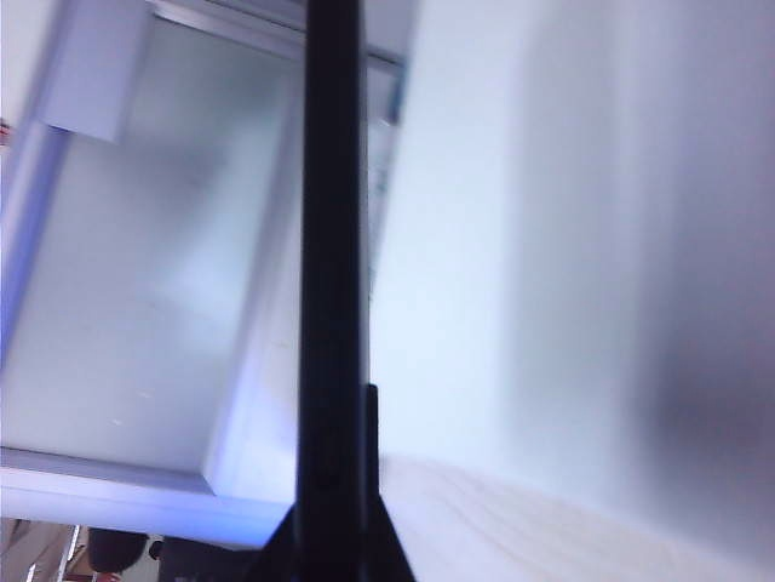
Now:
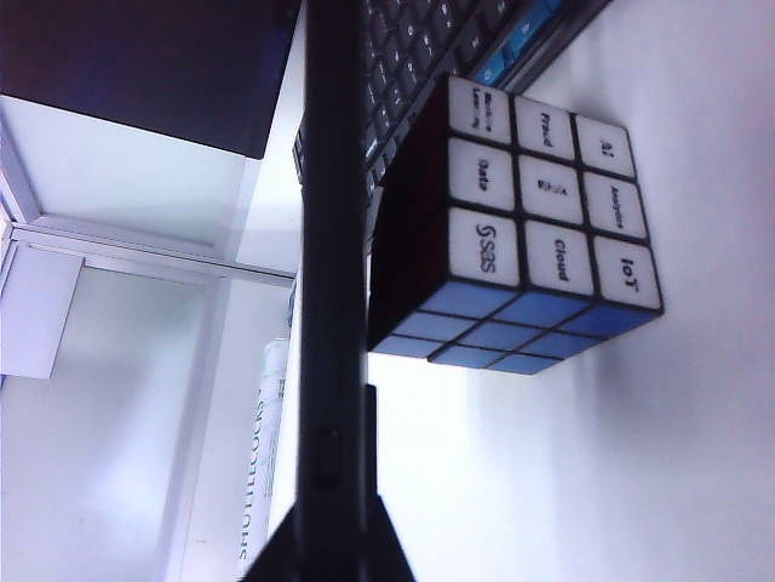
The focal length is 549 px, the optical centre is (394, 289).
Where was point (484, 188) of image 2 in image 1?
out of view
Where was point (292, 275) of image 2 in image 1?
[399, 61]
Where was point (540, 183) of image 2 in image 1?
out of view
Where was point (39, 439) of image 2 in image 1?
[106, 213]
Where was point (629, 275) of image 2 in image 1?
out of view
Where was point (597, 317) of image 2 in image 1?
out of view
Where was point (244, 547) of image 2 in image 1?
hidden
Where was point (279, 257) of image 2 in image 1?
[386, 26]
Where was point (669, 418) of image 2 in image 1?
out of view
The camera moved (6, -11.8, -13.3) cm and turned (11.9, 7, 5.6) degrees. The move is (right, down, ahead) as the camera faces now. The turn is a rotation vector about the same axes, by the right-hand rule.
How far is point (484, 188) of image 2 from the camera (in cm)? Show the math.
Same point in image 1: out of view, so can't triangulate
Depth by eye: about 13.1 cm
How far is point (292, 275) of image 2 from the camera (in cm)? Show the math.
Same point in image 1: (399, 61)
Lens distortion: small
With the camera's turn undone = (399, 61) rotated by (-11.9, -7, -5.6) degrees = (317, 188)
Parallax in y = 188 - 275 = -87 px
Pixels from centre = 188 - 289 = -101 px
Depth = (focal length * move down - pixels from centre * move ahead) / parallax = (549 * (-11.8) - (-101) * (-13.3)) / (-87) = (-6478.2 - 1343.3) / (-87) = -7821.5 / (-87) = 89.9 cm
